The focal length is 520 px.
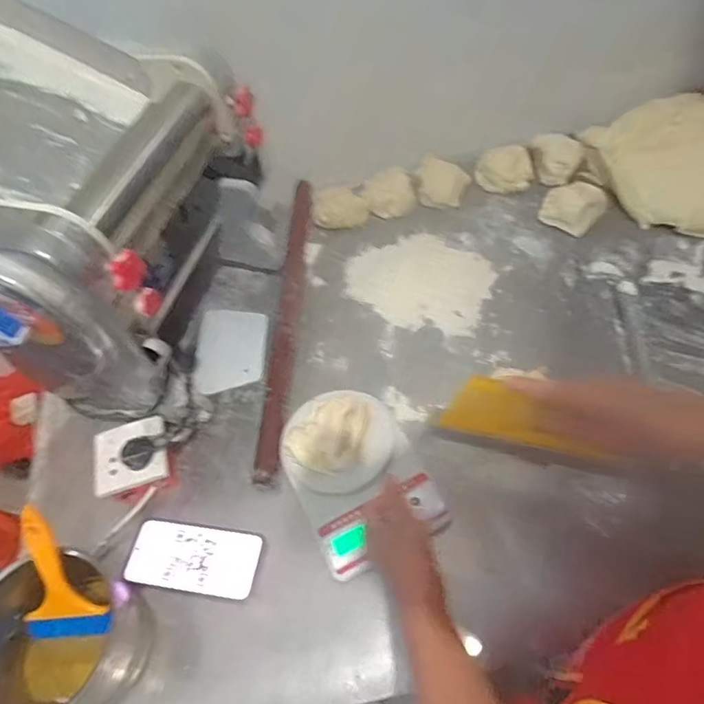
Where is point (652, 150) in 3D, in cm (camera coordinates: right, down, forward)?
(50.2, -33.6, 87.0)

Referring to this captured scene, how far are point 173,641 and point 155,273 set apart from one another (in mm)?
458

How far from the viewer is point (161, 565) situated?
612mm

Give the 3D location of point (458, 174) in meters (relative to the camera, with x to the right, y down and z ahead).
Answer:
(0.192, -0.320, 0.938)

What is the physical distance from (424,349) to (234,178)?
0.360 m

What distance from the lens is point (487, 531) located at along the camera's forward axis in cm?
60.1

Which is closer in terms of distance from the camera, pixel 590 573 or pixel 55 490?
pixel 590 573

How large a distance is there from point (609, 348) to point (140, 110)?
0.679 m

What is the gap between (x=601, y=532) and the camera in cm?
59.2

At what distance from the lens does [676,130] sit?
845 mm

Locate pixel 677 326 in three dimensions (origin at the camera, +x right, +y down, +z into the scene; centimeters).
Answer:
(46.1, -3.6, 73.9)

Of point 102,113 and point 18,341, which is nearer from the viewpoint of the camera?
point 18,341

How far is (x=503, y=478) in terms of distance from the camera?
0.637 m

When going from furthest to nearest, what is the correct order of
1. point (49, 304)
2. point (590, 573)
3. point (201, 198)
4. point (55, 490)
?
point (201, 198), point (55, 490), point (590, 573), point (49, 304)

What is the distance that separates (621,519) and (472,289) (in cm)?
37.2

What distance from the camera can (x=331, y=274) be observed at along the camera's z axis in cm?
86.5

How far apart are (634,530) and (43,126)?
30.90 inches

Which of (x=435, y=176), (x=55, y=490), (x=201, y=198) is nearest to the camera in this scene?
(x=55, y=490)

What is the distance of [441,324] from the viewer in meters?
0.778

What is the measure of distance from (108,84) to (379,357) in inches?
18.91

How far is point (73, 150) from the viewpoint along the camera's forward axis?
56.5cm

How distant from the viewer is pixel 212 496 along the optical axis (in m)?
0.667

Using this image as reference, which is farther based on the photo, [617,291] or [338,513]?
[617,291]
